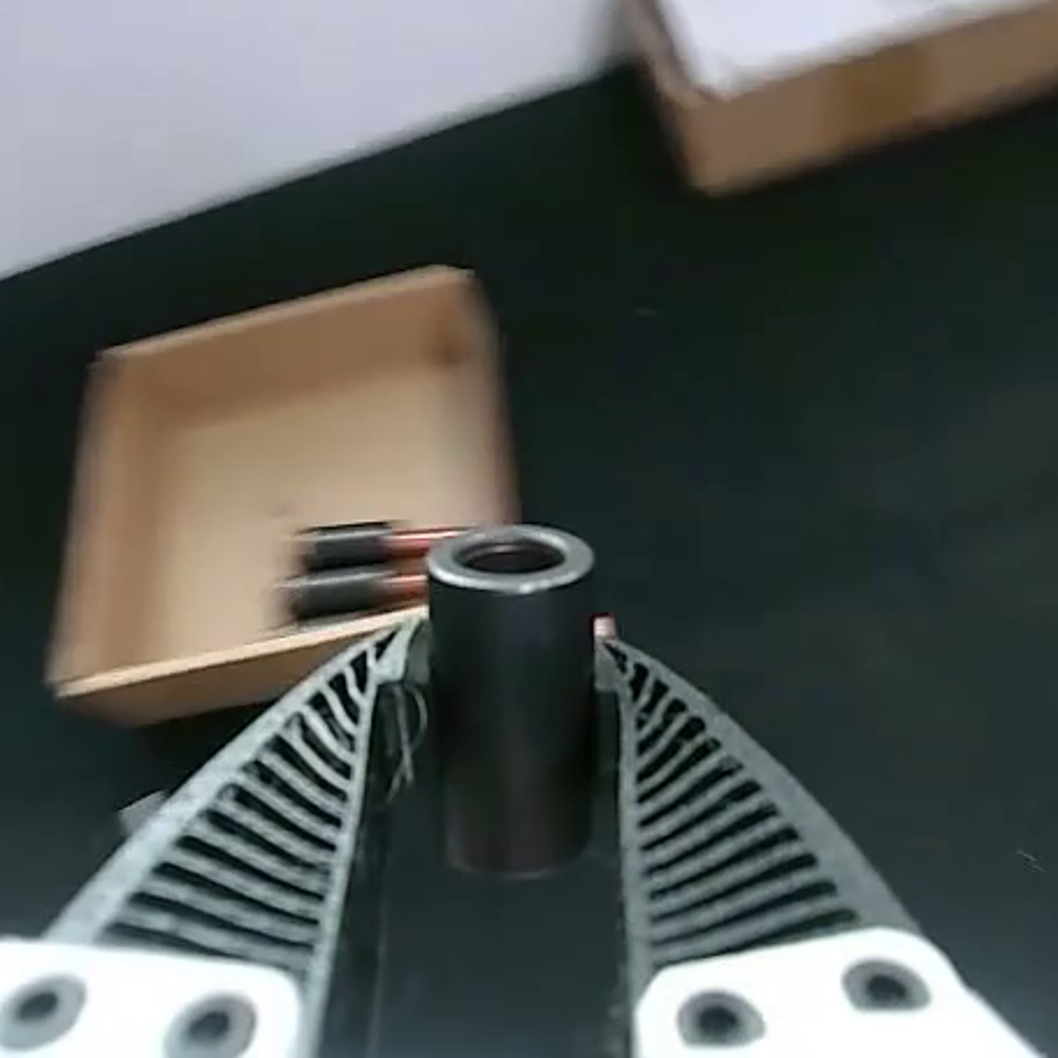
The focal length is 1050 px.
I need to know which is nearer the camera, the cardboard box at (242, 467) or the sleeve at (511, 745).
the sleeve
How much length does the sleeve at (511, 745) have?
4 cm
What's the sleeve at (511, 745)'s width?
2 cm
